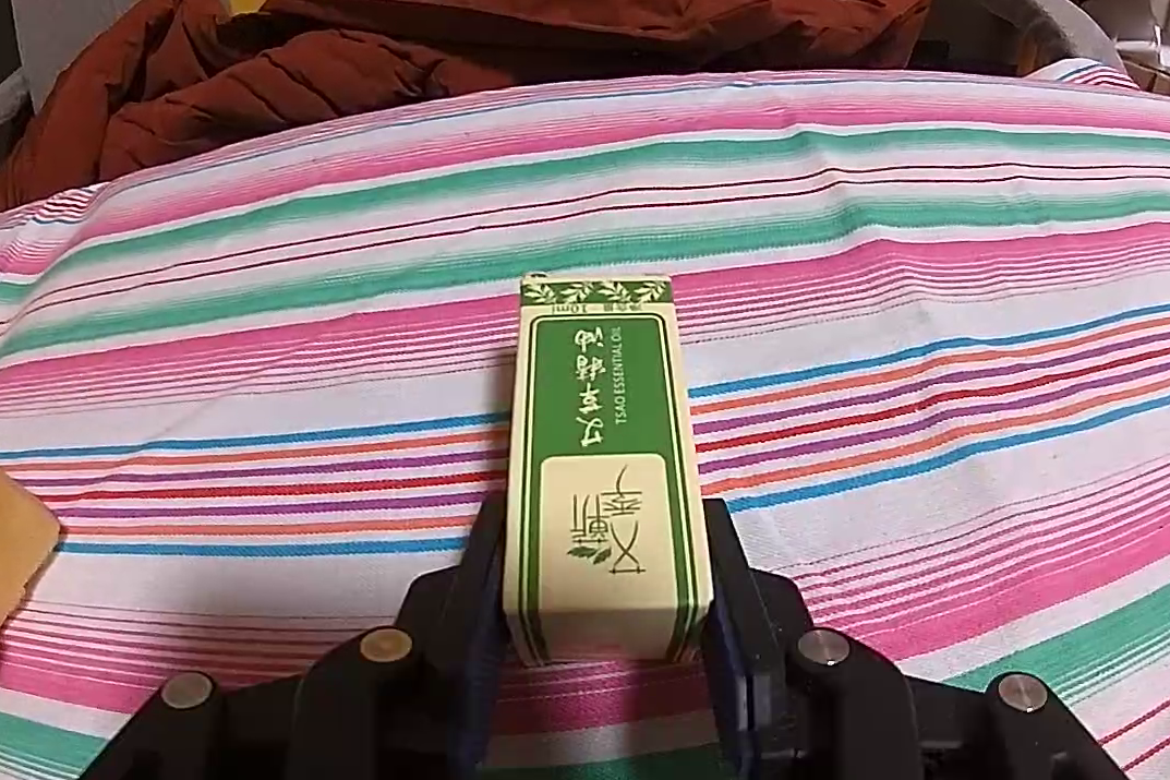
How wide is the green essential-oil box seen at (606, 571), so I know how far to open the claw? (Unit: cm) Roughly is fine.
3
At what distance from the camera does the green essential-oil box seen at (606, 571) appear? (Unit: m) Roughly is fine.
0.09
